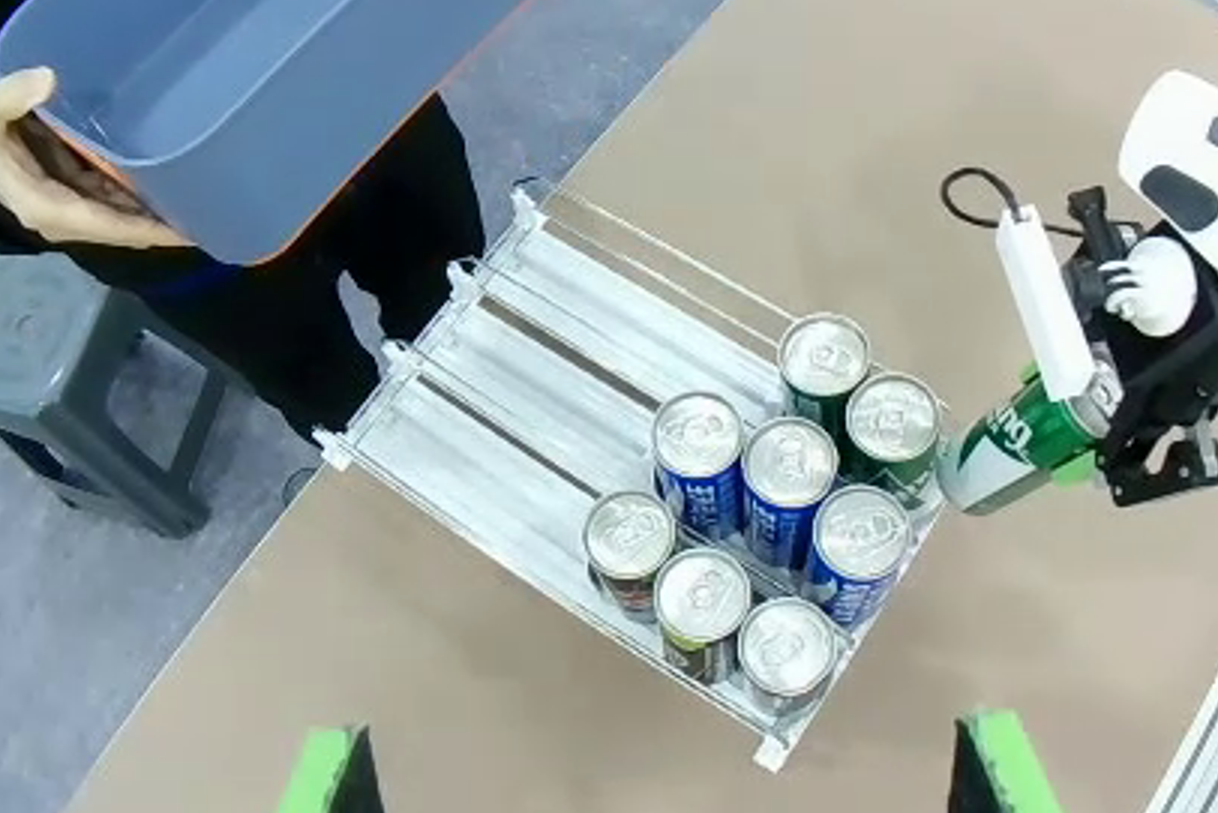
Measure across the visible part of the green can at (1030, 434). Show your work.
True size: about 4.3 cm
Opposite edges: (1008, 403), (1056, 469)
Apparent size = sqrt((1056 - 1008)^2 + (469 - 403)^2) = 82 px
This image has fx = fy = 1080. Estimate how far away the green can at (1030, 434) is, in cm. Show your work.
Distance = focal length * true size / apparent size = 1080 * 4.3 / 82 = 56.6 cm
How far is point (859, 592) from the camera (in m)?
0.573
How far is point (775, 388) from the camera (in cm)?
73.7
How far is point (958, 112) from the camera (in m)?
0.821
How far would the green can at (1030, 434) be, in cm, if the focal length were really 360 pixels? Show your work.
Distance = focal length * true size / apparent size = 360 * 4.3 / 82 = 18.9 cm
